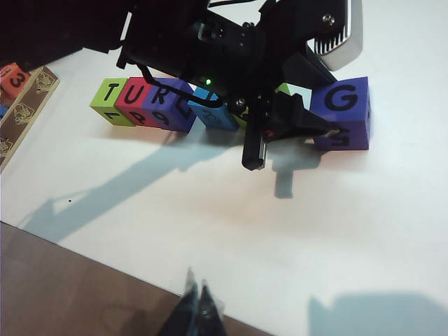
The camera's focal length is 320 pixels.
Q1. Starting from the middle of the photo, should the arm slide right or left to avoid the red block at (134, 94)?
A1. Right.

Q2. If you cropped inward from the right edge of this photo, which would be cut off first, the blue block at (217, 118) or the purple end block at (343, 101)?
A2. The purple end block.

Q3. Seen from in front of a backlit sign showing this photo, does the purple end block at (343, 101) appear to the left or right of the blue block at (217, 118)?
A3. Right.

Q4. Scanning the photo from its right edge to its left, does the centre come before or after the red block at (134, 94)?
A4. Before.

Q5. Suppose you skip the purple end block at (343, 101) except when it is nearer the camera than the red block at (134, 94). Do you skip the purple end block at (343, 101)?
A5. No.

Q6. Would the red block at (134, 94) need a longer hook than the purple end block at (343, 101) to pull it in to the camera?
A6. Yes.

